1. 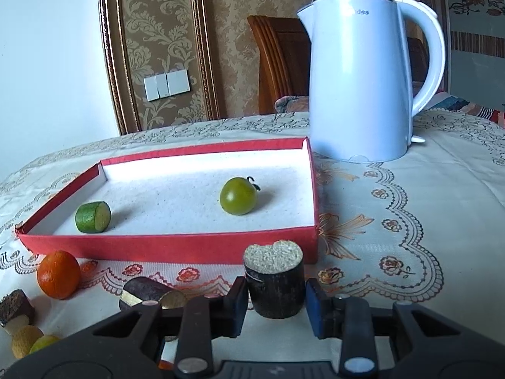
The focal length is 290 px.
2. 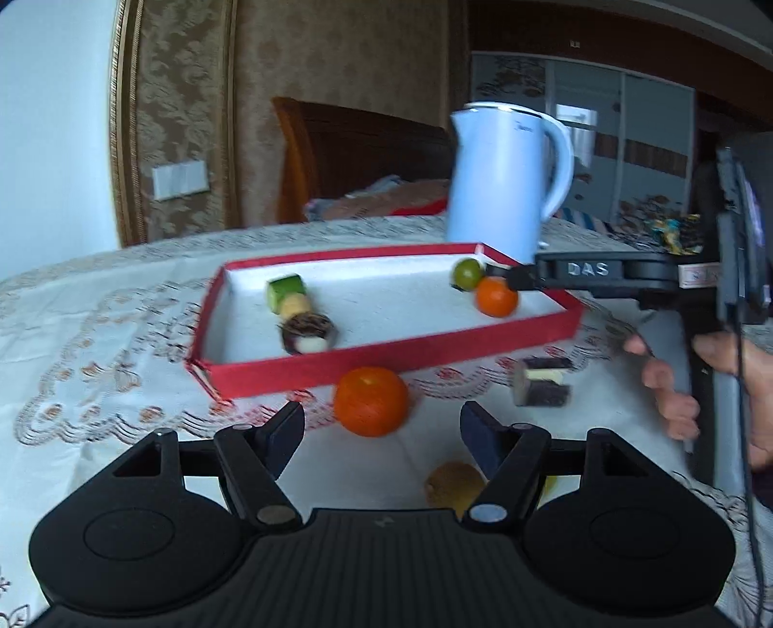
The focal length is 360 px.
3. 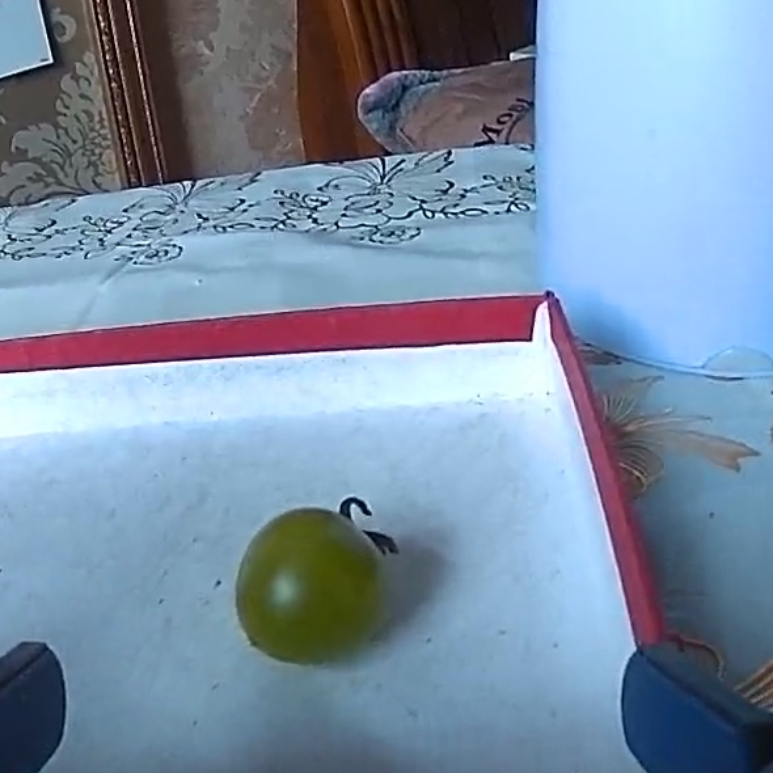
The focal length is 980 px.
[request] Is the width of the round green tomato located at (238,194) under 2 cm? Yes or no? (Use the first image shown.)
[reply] No.
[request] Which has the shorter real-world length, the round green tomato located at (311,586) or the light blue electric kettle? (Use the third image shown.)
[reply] round green tomato
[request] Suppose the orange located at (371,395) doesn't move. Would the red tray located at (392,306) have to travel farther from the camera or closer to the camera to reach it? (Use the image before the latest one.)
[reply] closer
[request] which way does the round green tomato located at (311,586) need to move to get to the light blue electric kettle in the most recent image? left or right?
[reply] right
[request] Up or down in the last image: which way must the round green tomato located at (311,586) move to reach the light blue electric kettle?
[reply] up
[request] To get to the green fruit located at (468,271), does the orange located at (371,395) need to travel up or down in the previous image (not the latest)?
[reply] up
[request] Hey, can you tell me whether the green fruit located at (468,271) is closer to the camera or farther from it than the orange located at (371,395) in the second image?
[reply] farther
